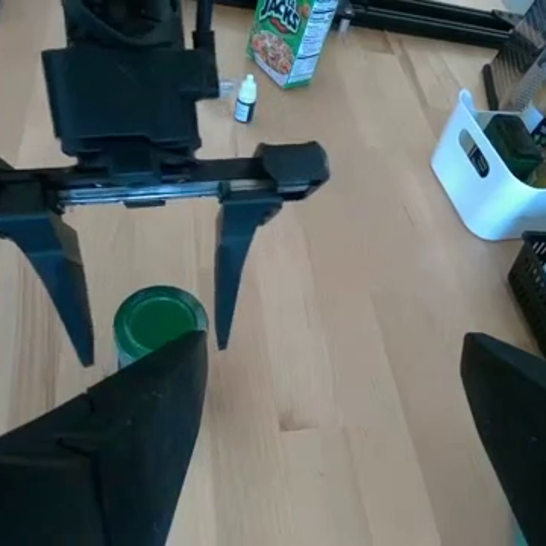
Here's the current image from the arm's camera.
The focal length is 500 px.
Lining my fingers up with the jar at (x=160, y=322) takes a sideways move of 74 millimeters left.
Looking through the camera, the jar at (x=160, y=322) is about 236 millimeters away.
